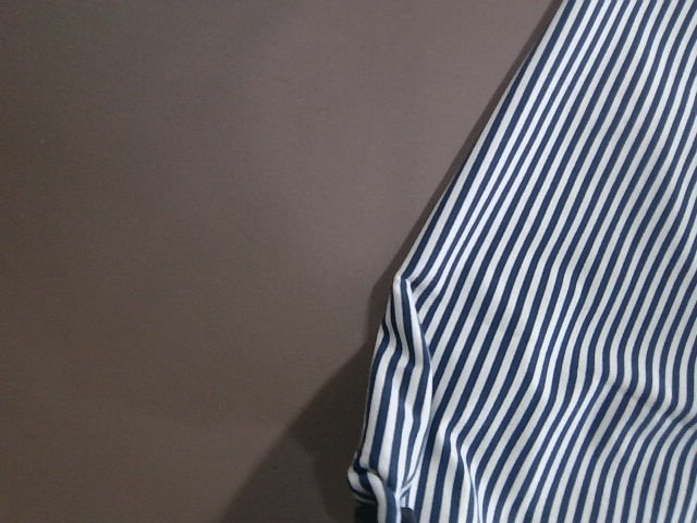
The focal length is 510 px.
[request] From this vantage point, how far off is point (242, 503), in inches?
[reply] 7.6in.
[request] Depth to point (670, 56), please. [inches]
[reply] 9.2in.
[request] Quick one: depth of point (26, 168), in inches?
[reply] 7.8in.
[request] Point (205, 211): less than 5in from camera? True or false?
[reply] False.
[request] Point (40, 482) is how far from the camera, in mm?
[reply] 186mm.
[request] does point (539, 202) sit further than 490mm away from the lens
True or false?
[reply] False.
